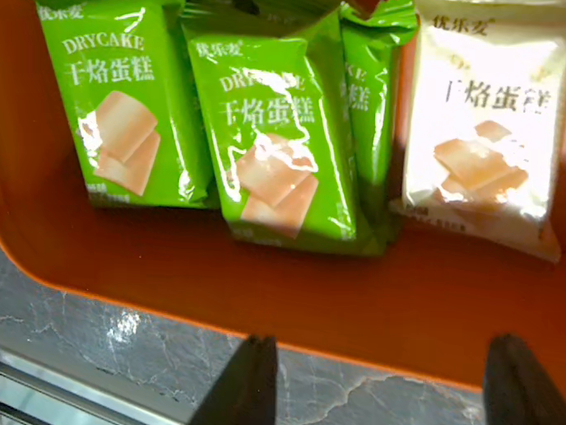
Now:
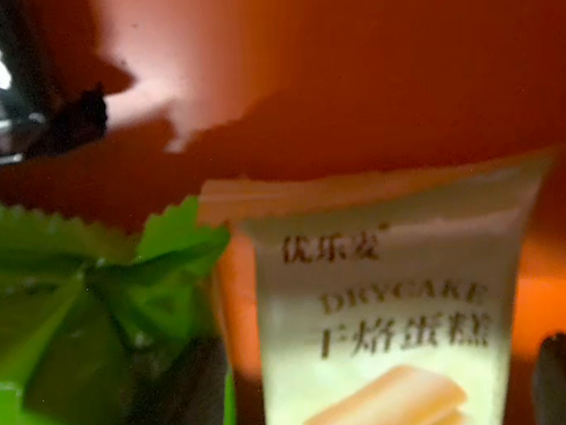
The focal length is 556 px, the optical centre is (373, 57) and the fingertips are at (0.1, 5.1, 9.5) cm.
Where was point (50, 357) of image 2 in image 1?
[320, 40]
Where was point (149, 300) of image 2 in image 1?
[369, 47]
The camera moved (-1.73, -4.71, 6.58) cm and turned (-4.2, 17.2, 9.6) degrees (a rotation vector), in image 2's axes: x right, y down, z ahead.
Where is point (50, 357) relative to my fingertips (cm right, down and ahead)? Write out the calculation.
Same point in image 1: (320, 40)
Lens distortion: small
Corrected for the turn = (320, 40) rotated by (4.2, -17.2, -9.6) degrees = (135, 21)
Shift in y = 21 - 357 = -336 px
Pixels from centre = 21 - 57 = -36 px
Depth = (focal length × move down - pixels from centre × move ahead) / shift = (556 × (-4.71) - (-36) × 6.58) / (-336) = (-2618.76 - (-236.88)) / (-336) = -2381.88 / (-336) = 7.1 cm
Right of the camera ≈ -4.1 cm
Down from the camera ≈ 3.6 cm
Offset = (right, down, depth) - fingertips = (-4.1, 3.6, 7.1) - (0.1, 5.1, 9.5) = (-4.2, -1.5, -2.4) cm
Would closing now pinch that exact spot? no
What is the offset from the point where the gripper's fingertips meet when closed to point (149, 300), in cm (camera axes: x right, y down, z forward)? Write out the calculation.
Same point in image 1: (369, 47)
Lens distortion: small
Corrected for the turn = (369, 47) rotated by (4.2, -17.2, -9.6) degrees = (192, 20)
Shift in y = 20 - 300 = -280 px
Pixels from centre = 20 - 57 = -37 px
Depth = (focal length × move down - pixels from centre × move ahead) / shift = (556 × (-4.71) - (-37) × 6.58) / (-280) = (-2618.76 - (-243.46)) / (-280) = -2375.3 / (-280) = 8.5 cm
Right of the camera ≈ -3.4 cm
Down from the camera ≈ 3.5 cm
Offset = (right, down, depth) - fingertips = (-3.4, 3.5, 8.5) - (0.1, 5.1, 9.5) = (-3.5, -1.6, -1.0) cm
Would closing now pinch that exact spot? no
